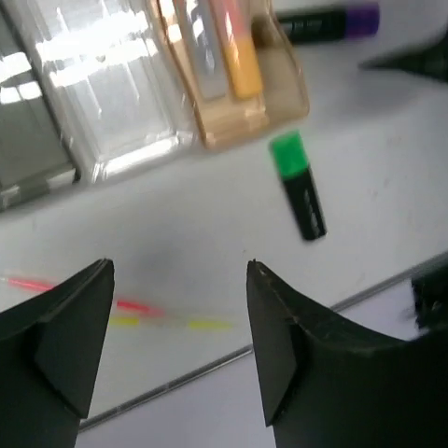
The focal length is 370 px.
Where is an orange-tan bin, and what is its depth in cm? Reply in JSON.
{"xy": [245, 122], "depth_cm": 31.5}
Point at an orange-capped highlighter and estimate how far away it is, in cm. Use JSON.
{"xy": [238, 56], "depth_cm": 28.2}
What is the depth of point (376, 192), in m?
0.361
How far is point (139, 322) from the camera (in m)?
0.346
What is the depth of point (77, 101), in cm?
28.4
